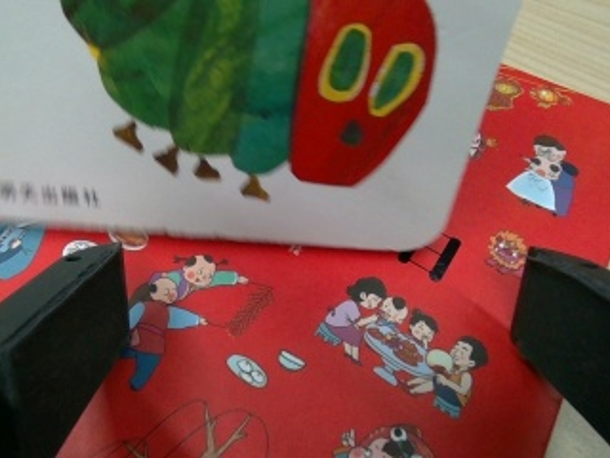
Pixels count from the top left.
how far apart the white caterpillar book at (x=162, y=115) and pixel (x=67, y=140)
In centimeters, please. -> 2.3 centimeters
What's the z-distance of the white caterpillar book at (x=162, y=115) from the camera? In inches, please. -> 3.4 inches
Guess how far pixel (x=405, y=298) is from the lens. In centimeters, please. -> 10.2 centimeters
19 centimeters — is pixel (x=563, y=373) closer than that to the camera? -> yes
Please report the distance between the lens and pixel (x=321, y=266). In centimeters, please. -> 10.5 centimeters
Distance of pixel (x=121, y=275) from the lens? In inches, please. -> 3.0 inches
